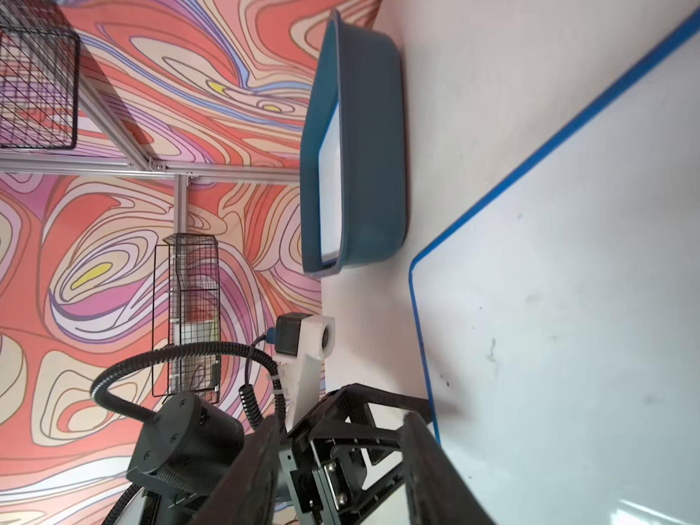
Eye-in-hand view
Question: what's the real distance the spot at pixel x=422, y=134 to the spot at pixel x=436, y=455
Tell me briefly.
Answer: It comes to 0.254 meters.

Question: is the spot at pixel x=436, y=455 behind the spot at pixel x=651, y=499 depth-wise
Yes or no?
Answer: No

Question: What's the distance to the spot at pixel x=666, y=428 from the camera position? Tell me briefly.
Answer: The depth is 0.108 meters.

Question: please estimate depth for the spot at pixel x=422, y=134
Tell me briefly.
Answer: The camera is 0.271 meters from the spot at pixel x=422, y=134.

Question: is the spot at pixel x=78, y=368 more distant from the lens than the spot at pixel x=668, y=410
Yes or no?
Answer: Yes

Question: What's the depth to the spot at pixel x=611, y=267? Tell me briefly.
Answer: Its depth is about 0.124 meters.

